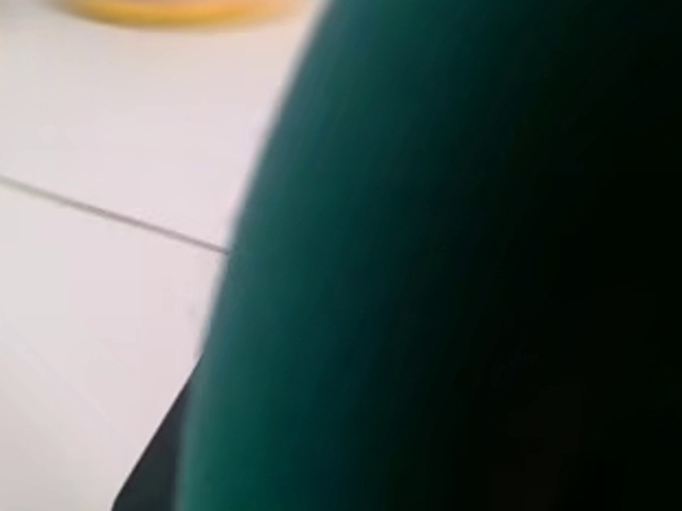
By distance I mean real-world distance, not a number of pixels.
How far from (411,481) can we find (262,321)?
0.040 ft

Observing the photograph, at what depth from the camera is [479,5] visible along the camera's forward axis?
0.04 metres

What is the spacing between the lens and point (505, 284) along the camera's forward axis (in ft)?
0.15

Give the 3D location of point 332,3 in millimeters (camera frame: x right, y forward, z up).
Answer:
(-1, 46, 13)

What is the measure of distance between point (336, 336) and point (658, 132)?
0.066ft

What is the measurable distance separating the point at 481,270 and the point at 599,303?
0.01 metres

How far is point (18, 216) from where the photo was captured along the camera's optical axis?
29.0 cm

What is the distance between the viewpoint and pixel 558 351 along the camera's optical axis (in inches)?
2.02

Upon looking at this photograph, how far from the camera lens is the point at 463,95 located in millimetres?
41

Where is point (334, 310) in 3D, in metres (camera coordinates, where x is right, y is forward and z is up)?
(0.000, 0.041, -0.003)

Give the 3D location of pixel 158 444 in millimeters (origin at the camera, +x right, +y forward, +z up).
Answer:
(-16, 73, -16)

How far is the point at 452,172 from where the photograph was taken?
4.1cm

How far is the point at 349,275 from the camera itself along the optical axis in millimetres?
41

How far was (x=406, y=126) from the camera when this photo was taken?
0.135 ft

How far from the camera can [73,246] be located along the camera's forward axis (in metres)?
0.27
